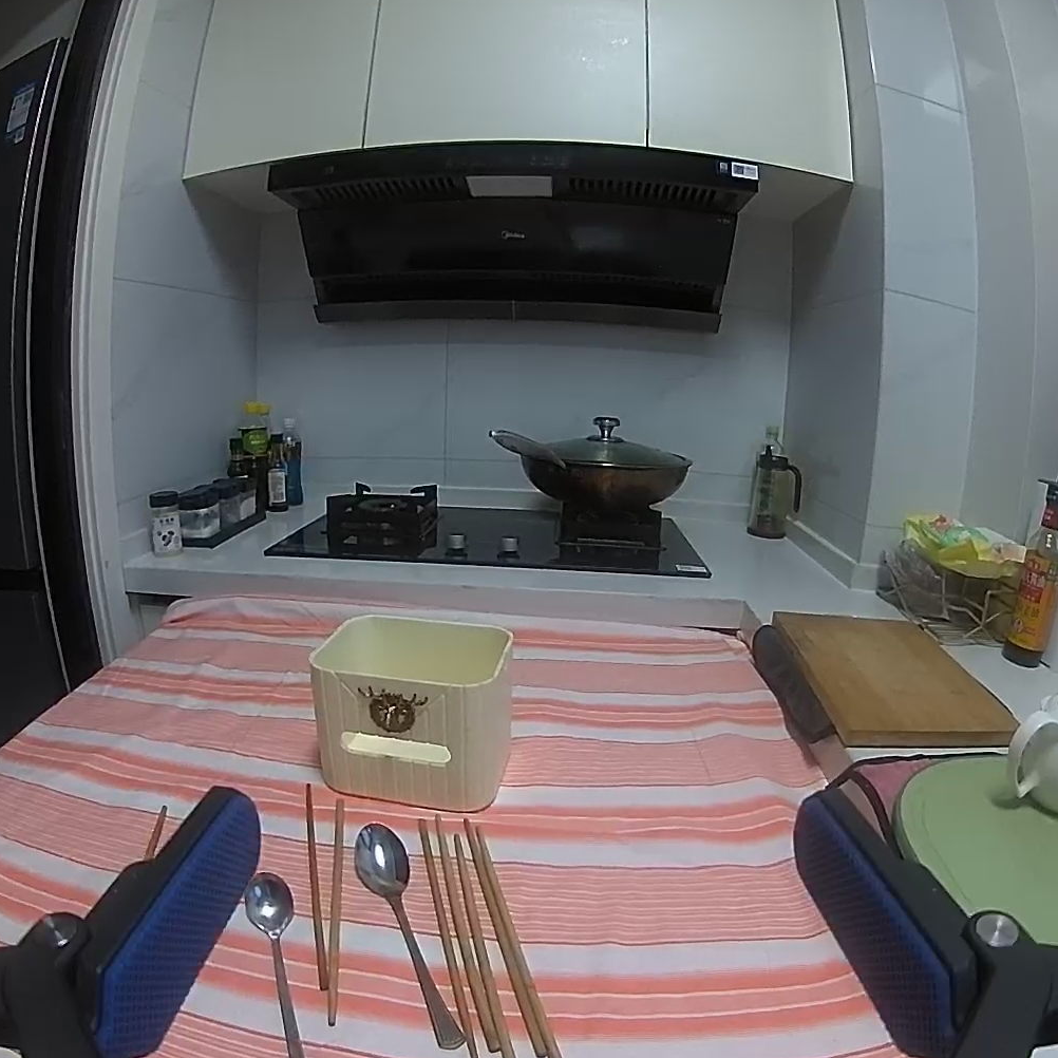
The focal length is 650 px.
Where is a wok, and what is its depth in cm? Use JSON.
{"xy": [602, 471], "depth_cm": 104.6}
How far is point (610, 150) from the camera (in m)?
0.905
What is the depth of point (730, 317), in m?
1.318
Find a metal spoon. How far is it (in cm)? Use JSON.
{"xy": [379, 856], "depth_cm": 44.4}
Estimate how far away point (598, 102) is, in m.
0.869
